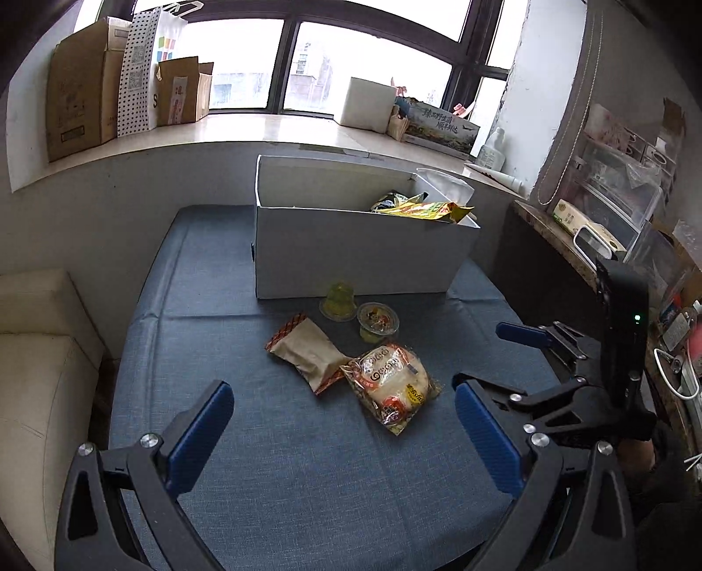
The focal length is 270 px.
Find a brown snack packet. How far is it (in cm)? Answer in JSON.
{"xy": [306, 353], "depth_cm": 25.5}
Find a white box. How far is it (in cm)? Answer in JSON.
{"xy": [360, 250], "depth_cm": 30.2}
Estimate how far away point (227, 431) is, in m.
0.198
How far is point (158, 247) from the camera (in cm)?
48.5
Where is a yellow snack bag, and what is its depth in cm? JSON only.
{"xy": [425, 208], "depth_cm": 32.1}
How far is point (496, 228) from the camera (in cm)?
71.1
